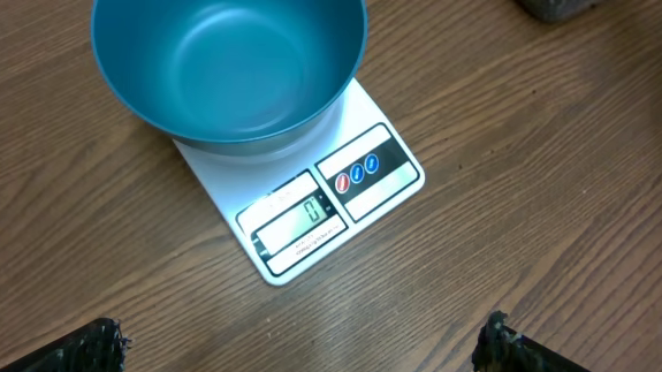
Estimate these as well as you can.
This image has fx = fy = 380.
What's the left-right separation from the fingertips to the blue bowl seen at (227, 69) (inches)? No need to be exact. left by 2 inches
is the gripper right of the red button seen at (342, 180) no
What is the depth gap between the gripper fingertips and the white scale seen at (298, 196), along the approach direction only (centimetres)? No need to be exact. about 19 centimetres
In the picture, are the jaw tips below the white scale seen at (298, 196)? yes
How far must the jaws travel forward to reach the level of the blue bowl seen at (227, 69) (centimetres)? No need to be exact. about 23 centimetres
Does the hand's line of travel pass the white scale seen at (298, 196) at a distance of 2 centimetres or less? no
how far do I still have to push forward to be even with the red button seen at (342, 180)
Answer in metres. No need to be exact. about 0.20 metres
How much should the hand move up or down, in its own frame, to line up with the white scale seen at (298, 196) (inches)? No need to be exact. down by 2 inches
